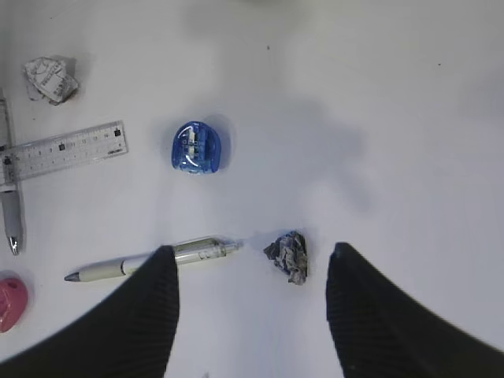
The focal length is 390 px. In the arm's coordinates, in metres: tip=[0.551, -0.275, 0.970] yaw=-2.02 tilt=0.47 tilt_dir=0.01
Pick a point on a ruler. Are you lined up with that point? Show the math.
Ruler: at (91, 145)
Spot straight below the gripper: (296, 204)
Offset right in the image ≈ -0.176 m
Offset up in the image ≈ 0.050 m
Image right, in the arm's axes = (cos(yaw), sin(yaw)) = (cos(-2.02), sin(-2.02)) = (-0.434, -0.901)
Image up, in the arm's axes = (-sin(yaw), cos(yaw)) = (0.901, -0.434)
Move = offset right × image right + offset up × image up = -0.176 × (-0.434, -0.901) + 0.050 × (0.901, -0.434) = (0.121, 0.137) m
New position = tip + move = (0.551, -0.275) + (0.121, 0.137) = (0.672, -0.138) m
Distance to move = √(0.121² + 0.137²) = 0.183 m
Lined up (within 0.02 m)? 0.183 ≥ 0.02, so no
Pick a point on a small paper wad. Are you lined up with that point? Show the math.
Small paper wad: at (46, 74)
Spot straight below the gripper: (296, 204)
Offset right in the image ≈ -0.205 m
Offset up in the image ≈ 0.107 m
Image right, in the arm's axes = (cos(yaw), sin(yaw)) = (cos(-2.02), sin(-2.02)) = (-0.434, -0.901)
Image up, in the arm's axes = (-sin(yaw), cos(yaw)) = (0.901, -0.434)
Move = offset right × image right + offset up × image up = -0.205 × (-0.434, -0.901) + 0.107 × (0.901, -0.434) = (0.185, 0.138) m
New position = tip + move = (0.551, -0.275) + (0.185, 0.138) = (0.736, -0.137) m
Distance to move = √(0.185² + 0.138²) = 0.231 m
Lined up (within 0.02 m)? 0.231 ≥ 0.02, so no
